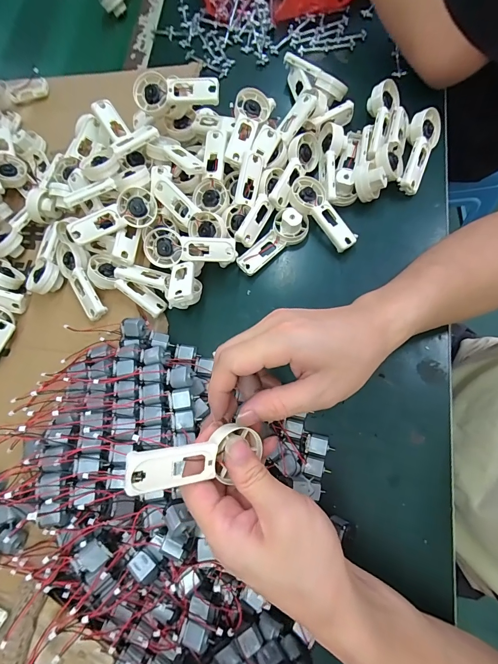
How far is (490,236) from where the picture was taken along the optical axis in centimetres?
29.0

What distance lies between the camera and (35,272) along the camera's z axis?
36.9 cm

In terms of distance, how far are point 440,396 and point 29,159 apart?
57.8 cm

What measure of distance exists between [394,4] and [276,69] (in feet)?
0.486

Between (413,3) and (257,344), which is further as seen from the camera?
(413,3)

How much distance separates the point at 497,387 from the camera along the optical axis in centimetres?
34.0

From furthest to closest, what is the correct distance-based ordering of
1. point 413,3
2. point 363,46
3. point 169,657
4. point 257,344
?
point 363,46 → point 413,3 → point 169,657 → point 257,344

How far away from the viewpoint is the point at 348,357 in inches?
8.44

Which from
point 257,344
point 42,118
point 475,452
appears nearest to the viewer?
point 257,344

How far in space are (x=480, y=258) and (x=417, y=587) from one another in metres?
0.280

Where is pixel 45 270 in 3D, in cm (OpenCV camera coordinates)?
(-22.8, -7.0, 37.2)

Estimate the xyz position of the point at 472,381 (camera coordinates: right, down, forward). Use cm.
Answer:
(25.1, 5.5, 37.2)

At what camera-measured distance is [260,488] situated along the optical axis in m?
0.208

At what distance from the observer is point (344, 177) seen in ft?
1.189

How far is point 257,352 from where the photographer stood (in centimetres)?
21.2

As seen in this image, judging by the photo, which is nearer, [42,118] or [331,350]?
[331,350]

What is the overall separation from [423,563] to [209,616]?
18.4 cm

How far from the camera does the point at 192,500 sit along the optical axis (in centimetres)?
21.0

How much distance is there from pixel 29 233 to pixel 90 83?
23.3cm

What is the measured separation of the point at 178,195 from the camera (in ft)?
1.143

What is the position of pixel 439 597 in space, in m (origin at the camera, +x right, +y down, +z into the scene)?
(0.156, 0.218, 0.272)

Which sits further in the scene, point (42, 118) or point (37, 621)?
point (42, 118)

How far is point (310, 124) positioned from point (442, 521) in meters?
0.430
